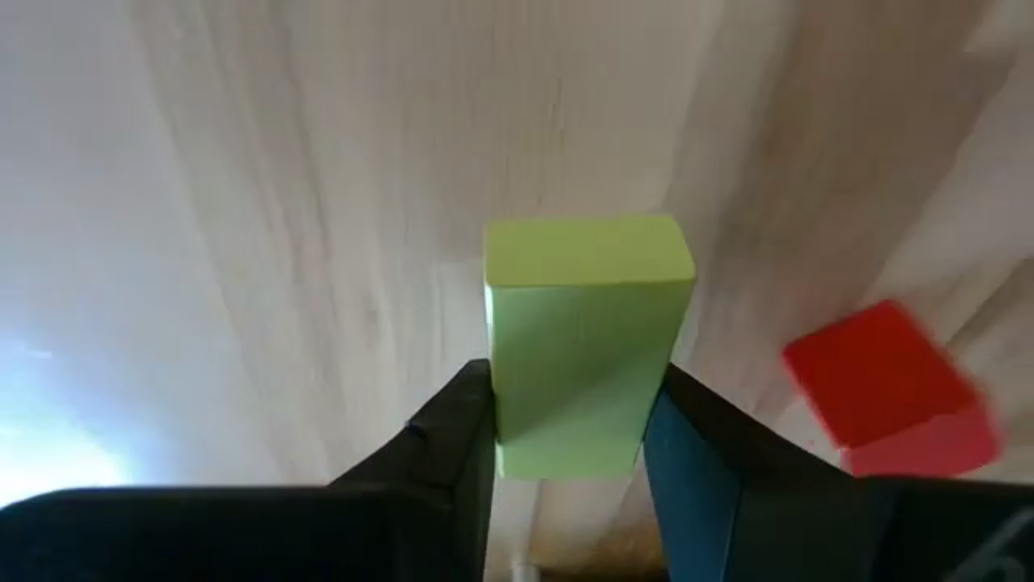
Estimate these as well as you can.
Q: Moving the cube located at (895, 403) horizontally to reach the green block located at (587, 275): right or left?
a. left
b. right
A: a.
Q: Would the gripper, opening to 12 mm, be too small for the green block located at (587, 275)?
a. No
b. Yes
A: b.
Q: vertically in the picture, does the green block located at (587, 275) go down or up to reach the cube located at (895, 403)?
a. up
b. down
A: b.
Q: From the camera's point of view, does the green block located at (587, 275) need to move closer or farther to get to the cube located at (895, 403)?
a. farther
b. closer
A: a.
